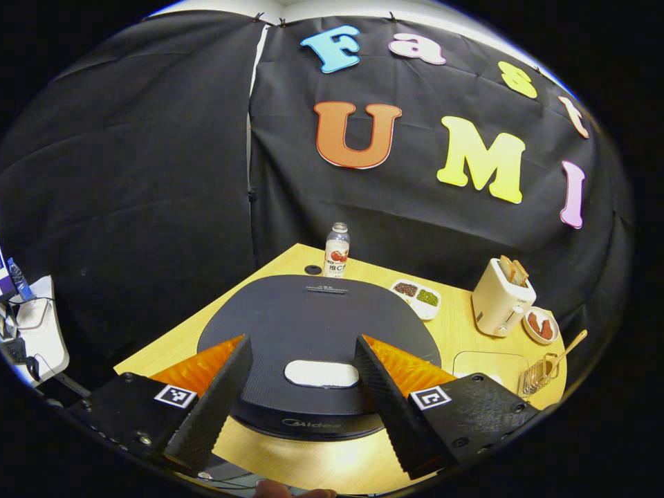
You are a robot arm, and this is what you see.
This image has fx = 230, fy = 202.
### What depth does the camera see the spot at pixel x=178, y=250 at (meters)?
~0.656 meters

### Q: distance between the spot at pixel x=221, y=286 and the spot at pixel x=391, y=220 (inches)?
~29.4 inches

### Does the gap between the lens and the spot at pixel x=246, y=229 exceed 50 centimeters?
yes

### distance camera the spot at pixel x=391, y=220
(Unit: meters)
~0.731 meters

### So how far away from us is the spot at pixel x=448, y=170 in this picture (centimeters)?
~61.3 centimeters

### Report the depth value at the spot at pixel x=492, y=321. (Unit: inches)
~16.1 inches

